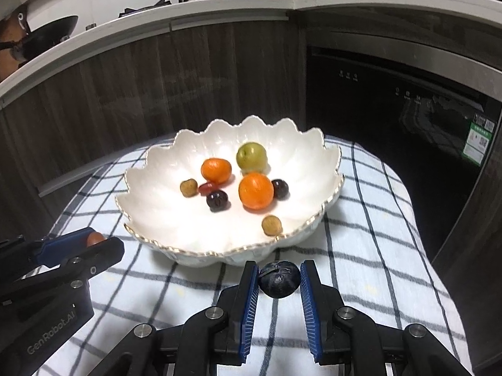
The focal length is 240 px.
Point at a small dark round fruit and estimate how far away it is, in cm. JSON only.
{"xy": [278, 279], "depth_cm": 11.7}
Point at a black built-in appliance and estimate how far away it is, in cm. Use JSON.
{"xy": [403, 90], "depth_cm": 41.1}
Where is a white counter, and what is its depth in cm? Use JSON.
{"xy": [236, 7], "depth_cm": 49.2}
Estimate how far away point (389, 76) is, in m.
0.425
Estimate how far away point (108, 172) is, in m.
0.409
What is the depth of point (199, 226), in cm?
28.7
